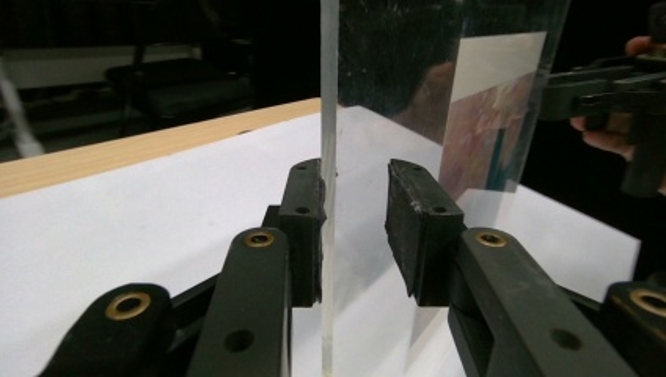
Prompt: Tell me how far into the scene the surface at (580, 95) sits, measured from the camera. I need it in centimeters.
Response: It's roughly 27.9 cm from the lens.

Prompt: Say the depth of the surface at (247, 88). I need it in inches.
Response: Somewhere near 50.4 in.

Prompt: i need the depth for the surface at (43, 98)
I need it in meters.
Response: 1.510 m from the camera.

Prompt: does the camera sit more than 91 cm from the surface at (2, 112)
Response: yep

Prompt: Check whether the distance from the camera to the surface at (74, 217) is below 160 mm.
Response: nope

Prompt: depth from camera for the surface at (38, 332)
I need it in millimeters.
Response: The camera is 239 mm from the surface at (38, 332).

